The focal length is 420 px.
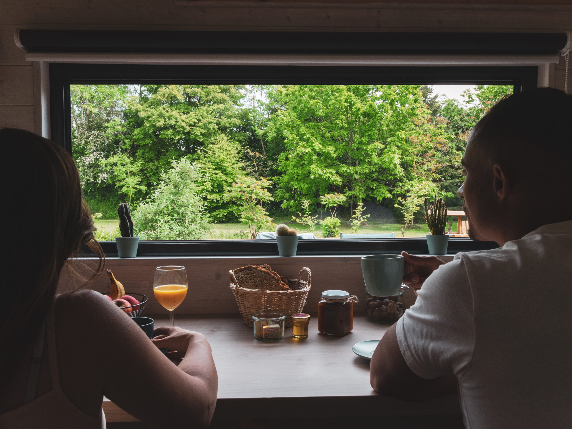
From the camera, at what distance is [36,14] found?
1683 mm

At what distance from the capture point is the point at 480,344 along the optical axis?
0.69 metres

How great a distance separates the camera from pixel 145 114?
1916 mm

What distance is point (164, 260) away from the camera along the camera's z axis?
5.69 feet

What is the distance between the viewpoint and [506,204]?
840 mm

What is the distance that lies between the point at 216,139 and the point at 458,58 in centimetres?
109

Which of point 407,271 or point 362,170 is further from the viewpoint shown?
point 362,170

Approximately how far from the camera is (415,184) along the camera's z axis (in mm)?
1976

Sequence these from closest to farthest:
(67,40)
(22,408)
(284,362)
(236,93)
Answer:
(22,408) < (284,362) < (67,40) < (236,93)

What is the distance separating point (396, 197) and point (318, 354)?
981 mm

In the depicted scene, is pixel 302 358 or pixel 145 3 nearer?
pixel 302 358

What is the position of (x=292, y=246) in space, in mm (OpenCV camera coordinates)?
(26, 140, 1798)

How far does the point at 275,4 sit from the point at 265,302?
1199 mm

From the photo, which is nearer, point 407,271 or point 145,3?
point 407,271

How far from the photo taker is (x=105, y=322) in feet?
2.23

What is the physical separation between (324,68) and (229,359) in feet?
4.29

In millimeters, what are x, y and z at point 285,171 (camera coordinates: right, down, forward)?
(-2, -204, 1958)

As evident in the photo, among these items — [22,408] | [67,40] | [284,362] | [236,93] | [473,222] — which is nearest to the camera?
[22,408]

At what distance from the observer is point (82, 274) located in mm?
1707

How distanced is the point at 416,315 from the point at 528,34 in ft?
4.91

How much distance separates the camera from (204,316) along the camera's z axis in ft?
5.55

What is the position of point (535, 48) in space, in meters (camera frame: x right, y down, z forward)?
(1.02, -0.68, 1.72)

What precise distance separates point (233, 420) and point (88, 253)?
36.9 inches
